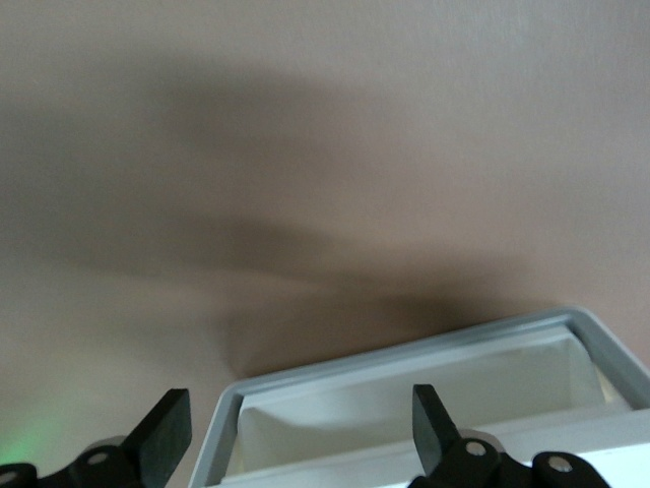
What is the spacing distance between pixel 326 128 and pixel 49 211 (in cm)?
19.6

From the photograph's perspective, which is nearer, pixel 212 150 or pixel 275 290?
pixel 212 150

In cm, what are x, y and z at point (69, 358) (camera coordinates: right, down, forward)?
(-21.8, 9.3, 32.9)

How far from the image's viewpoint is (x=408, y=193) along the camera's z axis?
24.7 cm

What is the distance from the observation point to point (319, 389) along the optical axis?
0.298 metres

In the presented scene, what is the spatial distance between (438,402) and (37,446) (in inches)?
17.31

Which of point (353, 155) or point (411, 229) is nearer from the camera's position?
point (353, 155)

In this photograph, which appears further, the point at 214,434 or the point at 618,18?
the point at 214,434

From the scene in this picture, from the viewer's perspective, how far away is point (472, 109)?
0.222m

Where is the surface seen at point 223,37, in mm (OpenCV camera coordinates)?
(-56, -113, 210)

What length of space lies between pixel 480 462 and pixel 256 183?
19.6cm

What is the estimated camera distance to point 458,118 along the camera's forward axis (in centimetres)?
22.4

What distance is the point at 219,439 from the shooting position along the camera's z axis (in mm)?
280

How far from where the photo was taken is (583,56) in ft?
0.678

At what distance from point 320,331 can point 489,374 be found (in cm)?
12.6

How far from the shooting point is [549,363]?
27.2 centimetres

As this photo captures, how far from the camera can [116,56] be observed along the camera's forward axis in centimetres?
21.7

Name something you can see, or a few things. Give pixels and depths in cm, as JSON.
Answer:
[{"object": "drawer", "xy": [493, 384], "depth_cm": 28.3}]
